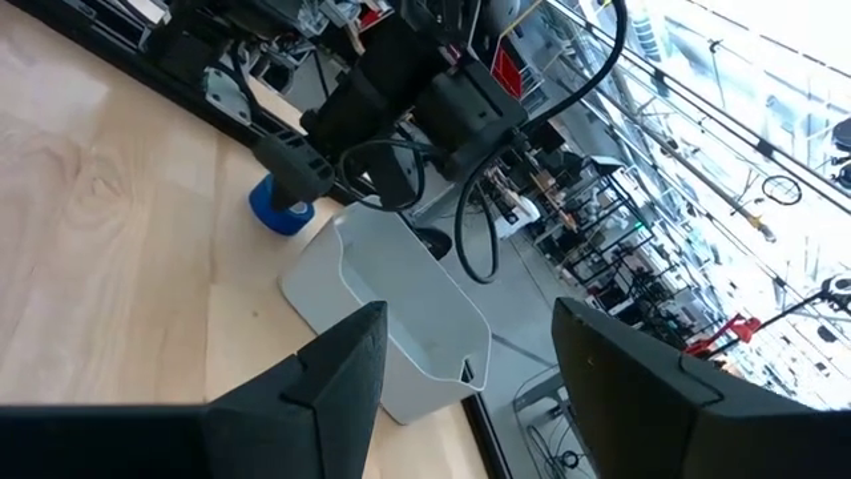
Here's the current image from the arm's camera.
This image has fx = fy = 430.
<question>How far forward of the tool tip is the white bin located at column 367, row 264, along the tool axis?
A) 0.341 m
B) 0.551 m</question>
<answer>A</answer>
<question>Which direction, left or right, aligns the end effector with the white bin?
A) right
B) left</question>
<answer>B</answer>
